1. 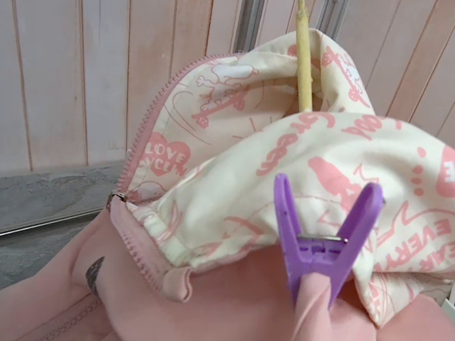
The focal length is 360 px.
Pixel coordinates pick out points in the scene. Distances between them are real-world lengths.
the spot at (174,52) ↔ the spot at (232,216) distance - 57 centimetres.
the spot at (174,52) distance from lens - 68 centimetres.
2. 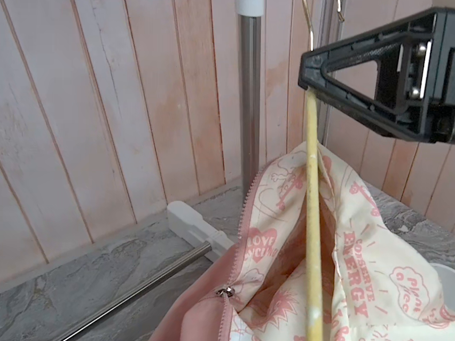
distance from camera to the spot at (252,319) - 26 centimetres.
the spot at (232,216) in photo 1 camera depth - 15 centimetres.
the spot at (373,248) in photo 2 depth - 26 centimetres.
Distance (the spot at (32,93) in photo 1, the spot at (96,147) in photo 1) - 11 centimetres.
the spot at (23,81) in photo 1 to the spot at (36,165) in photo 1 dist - 12 centimetres.
